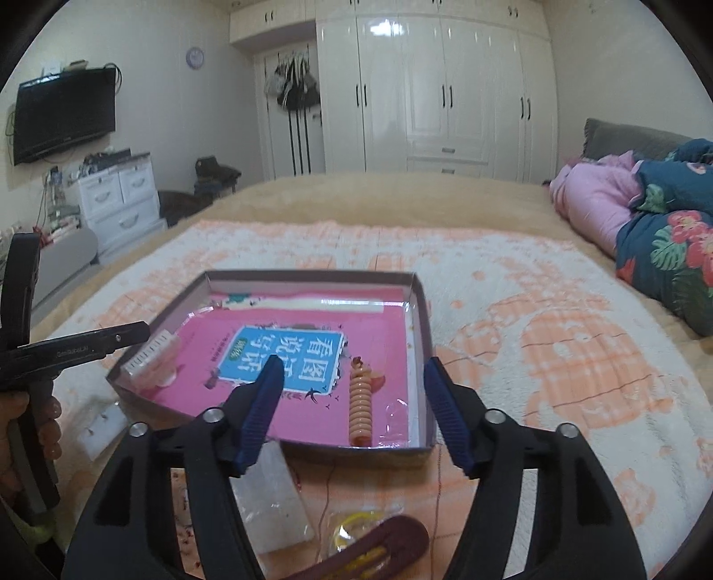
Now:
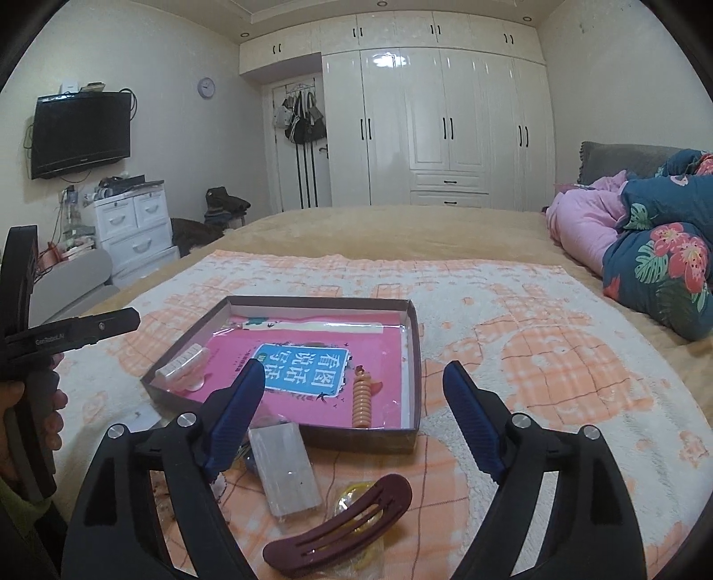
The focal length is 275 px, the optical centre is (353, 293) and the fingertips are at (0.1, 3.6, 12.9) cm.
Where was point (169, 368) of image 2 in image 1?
[135, 362]
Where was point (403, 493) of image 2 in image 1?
[416, 540]
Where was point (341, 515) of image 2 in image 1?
[341, 555]
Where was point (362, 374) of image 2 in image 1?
[361, 367]
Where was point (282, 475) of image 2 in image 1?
[264, 506]
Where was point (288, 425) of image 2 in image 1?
[269, 445]
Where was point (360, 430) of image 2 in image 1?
[359, 450]
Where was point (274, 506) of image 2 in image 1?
[255, 541]
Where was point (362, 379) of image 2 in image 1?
[361, 374]
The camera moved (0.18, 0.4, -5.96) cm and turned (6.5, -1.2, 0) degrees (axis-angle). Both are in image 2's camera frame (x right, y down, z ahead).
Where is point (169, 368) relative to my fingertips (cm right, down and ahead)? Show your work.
Same point in image 1: (135, 362)
Lens distortion: too large to triangulate
Depth ≈ 25.7 cm
Right of the camera ≈ -21.5 cm
Down from the camera ≈ 8.7 cm
From the fingertips = (right, down, depth) − fingertips = (-21.5, 8.7, 25.7) − (0.1, 3.6, 12.9) = (-21.6, 5.1, 12.8) cm
Would the fingertips close on that exact spot? no
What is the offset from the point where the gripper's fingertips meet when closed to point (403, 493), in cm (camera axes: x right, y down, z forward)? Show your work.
Same point in image 1: (416, 540)
Lens distortion: too large to triangulate
Depth ≈ 13.6 cm
Right of the camera ≈ 3.1 cm
Down from the camera ≈ 12.5 cm
From the fingertips = (right, down, depth) − fingertips = (3.1, 12.5, 13.6) − (0.1, 3.6, 12.9) = (3.0, 8.9, 0.7) cm
Would the fingertips close on that exact spot? no
